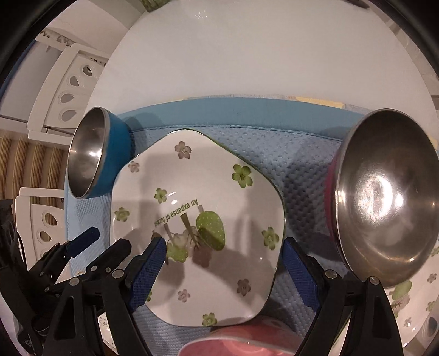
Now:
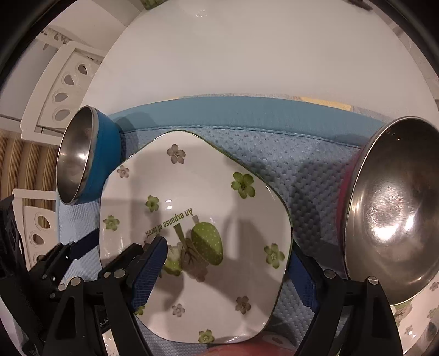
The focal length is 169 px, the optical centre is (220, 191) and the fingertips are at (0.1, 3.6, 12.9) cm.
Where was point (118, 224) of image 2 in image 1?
[128, 216]
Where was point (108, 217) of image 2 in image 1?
[119, 209]
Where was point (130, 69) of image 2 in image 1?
[136, 72]
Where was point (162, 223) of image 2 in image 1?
[169, 213]
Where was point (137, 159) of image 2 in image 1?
[147, 155]
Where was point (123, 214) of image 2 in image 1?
[132, 206]
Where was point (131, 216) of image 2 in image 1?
[141, 207]
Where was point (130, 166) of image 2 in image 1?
[140, 161]
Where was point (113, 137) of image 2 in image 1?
[124, 136]
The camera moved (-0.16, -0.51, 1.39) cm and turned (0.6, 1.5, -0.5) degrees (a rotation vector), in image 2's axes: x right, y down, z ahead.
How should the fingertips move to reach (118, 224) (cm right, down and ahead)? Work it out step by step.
Match in image 1: (128, 216)
Lens distortion: too large to triangulate
Depth by eye: about 12.9 cm
Right of the camera: about -9.1 cm
Down from the camera: about 3.0 cm
Offset = (right, down, depth) - fingertips = (-9.1, 3.0, 12.9) - (0.1, 3.6, 12.9) = (-9.2, -0.6, 0.0) cm
Between the fingers? no
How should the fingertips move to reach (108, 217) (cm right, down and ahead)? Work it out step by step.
Match in image 1: (119, 209)
Lens distortion: too large to triangulate
Depth by eye: about 12.8 cm
Right of the camera: about -10.1 cm
Down from the camera: about 2.3 cm
Offset = (right, down, depth) - fingertips = (-10.1, 2.3, 12.8) - (0.1, 3.6, 12.9) = (-10.2, -1.3, -0.1) cm
Between the fingers? no
